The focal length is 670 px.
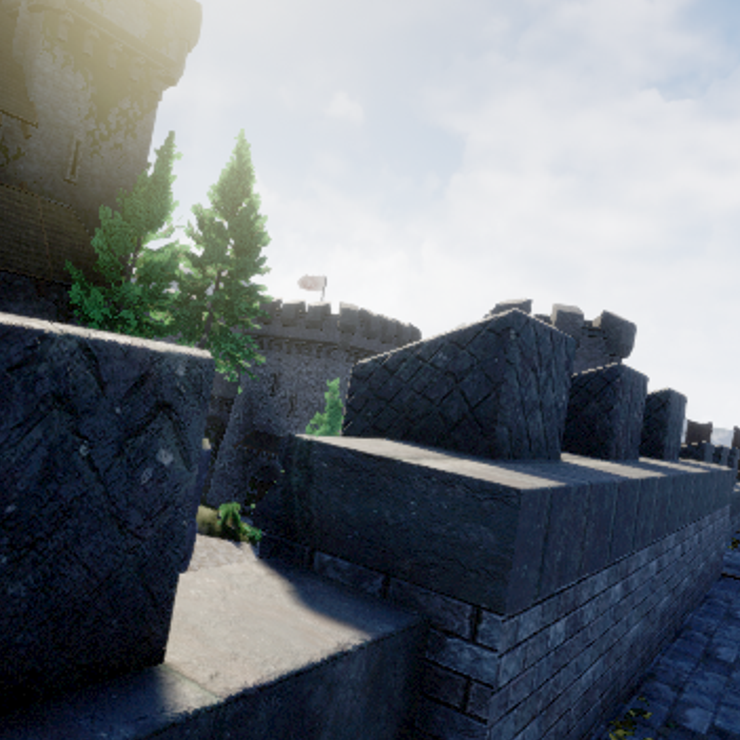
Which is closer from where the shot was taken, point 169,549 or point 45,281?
point 169,549

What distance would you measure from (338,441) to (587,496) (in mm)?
1405

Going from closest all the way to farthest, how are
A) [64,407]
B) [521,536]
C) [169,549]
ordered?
1. [64,407]
2. [169,549]
3. [521,536]

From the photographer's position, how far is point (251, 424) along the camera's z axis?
54798 millimetres

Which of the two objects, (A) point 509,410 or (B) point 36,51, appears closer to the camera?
(A) point 509,410

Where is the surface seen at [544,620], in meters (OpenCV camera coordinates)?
(0.84, 1.23, 3.46)

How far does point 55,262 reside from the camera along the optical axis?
77.3 feet

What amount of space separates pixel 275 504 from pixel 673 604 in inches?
207

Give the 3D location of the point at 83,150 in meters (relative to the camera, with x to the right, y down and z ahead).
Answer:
(-12.07, -9.21, 27.03)

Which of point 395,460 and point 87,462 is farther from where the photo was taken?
point 395,460

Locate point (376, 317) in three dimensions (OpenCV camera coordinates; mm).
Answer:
(331, -4163, 52570)

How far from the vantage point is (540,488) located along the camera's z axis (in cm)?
319

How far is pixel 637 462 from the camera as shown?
7417 mm

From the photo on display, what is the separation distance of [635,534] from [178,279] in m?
24.2

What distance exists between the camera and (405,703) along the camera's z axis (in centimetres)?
298

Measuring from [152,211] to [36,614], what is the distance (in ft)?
73.6

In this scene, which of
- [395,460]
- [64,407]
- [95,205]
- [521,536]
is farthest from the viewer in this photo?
[95,205]

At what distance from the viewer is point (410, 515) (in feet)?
10.5

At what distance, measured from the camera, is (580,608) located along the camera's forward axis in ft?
13.2

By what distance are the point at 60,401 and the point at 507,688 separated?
237cm

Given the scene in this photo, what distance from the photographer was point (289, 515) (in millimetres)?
3578

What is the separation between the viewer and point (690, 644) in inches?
283

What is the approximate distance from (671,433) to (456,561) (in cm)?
776
